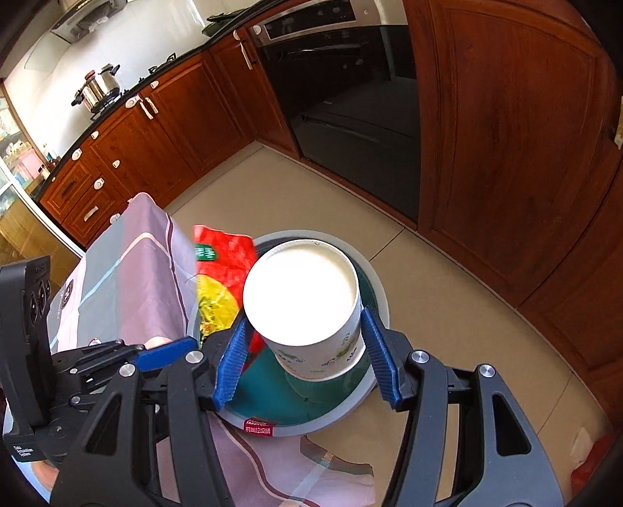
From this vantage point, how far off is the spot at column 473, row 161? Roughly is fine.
about 33 cm
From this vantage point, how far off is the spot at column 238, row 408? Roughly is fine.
about 21 cm
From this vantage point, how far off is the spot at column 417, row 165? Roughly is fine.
about 47 cm
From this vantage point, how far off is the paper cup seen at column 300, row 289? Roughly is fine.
about 11 cm
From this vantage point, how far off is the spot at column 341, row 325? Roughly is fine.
about 10 cm
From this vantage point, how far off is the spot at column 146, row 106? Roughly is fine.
about 82 cm
